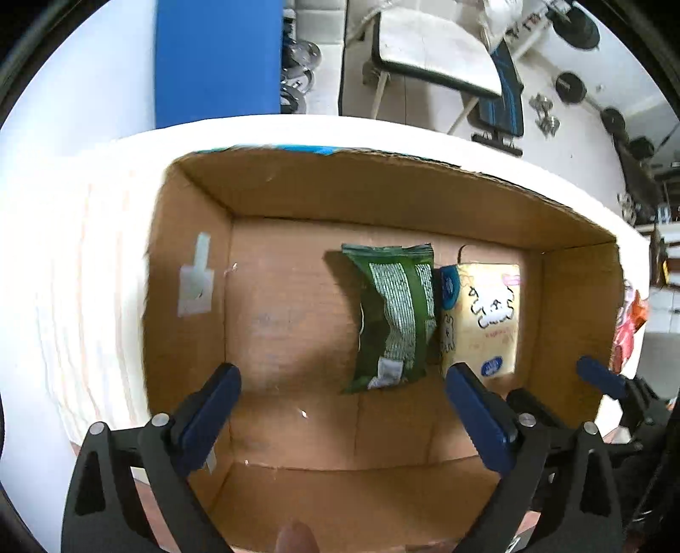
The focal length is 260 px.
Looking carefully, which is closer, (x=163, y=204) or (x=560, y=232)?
(x=163, y=204)

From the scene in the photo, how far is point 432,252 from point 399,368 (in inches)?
3.81

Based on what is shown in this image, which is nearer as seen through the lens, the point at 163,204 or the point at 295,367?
the point at 163,204

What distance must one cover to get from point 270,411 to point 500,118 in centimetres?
136.8

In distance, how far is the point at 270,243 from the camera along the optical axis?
0.21 m

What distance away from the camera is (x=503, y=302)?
0.18 metres

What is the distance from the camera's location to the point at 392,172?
121 millimetres

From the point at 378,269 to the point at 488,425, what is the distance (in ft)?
0.43

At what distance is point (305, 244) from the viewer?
0.21 metres

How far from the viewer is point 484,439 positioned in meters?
0.07

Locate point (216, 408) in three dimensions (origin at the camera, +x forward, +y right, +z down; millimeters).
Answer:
(84, -49, 46)

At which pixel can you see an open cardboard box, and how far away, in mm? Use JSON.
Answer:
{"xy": [186, 264], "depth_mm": 139}

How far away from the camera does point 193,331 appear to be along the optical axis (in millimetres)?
152

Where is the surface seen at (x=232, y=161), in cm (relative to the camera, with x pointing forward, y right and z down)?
(11.2, -5.6, -6.4)

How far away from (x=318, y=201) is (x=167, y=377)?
0.483 ft

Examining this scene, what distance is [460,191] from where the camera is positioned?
132 mm

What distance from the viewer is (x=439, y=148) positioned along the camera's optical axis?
221mm

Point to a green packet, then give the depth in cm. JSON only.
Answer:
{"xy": [392, 317], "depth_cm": 17.7}

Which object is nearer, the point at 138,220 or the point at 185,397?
the point at 185,397

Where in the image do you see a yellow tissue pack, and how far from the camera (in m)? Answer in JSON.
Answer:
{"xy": [488, 319], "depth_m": 0.177}
